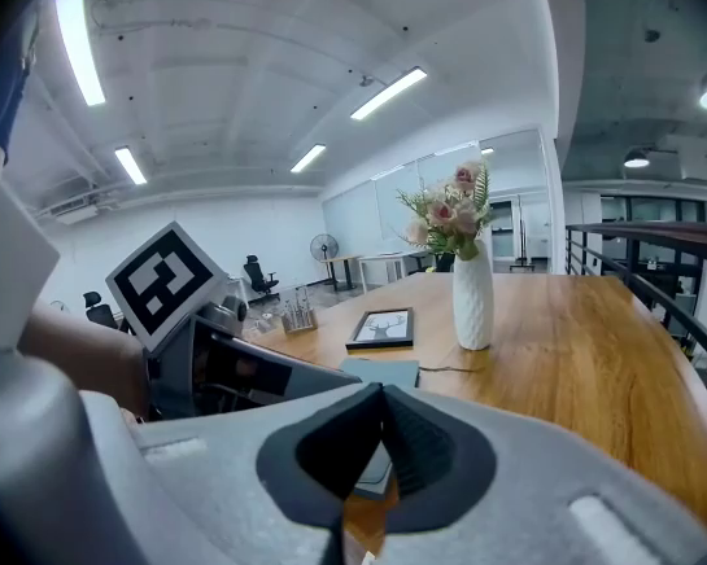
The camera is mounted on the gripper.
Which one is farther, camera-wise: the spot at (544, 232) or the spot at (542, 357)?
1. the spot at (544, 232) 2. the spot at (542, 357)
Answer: 1
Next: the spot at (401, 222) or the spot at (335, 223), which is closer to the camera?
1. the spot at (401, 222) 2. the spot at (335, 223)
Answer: 1
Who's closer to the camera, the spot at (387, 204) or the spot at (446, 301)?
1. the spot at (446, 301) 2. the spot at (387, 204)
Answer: 1
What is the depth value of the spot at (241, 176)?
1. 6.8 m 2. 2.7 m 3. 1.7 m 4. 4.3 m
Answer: 4
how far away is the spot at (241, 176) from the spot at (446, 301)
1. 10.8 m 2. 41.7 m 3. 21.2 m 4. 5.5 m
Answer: 4
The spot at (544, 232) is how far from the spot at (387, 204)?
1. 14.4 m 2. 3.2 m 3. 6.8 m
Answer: 2
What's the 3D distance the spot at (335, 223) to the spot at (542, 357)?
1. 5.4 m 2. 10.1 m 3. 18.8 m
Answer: 1
